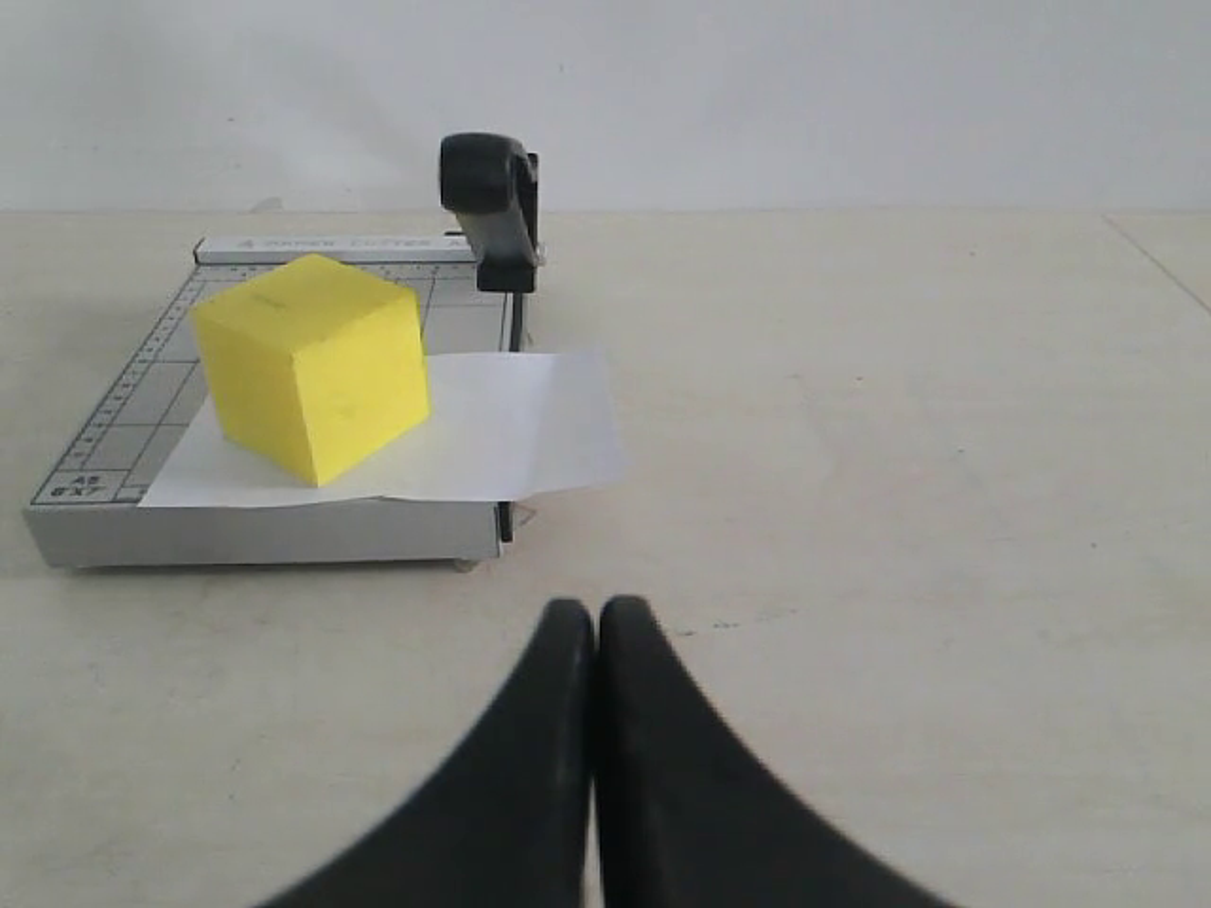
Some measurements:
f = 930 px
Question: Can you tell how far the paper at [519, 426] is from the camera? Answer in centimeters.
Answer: 39.7 centimeters

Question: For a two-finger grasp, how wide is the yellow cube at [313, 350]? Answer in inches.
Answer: 3.6 inches

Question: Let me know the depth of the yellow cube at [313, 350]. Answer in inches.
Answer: 13.3 inches

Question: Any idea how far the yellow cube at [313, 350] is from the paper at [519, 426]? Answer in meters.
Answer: 0.096 meters

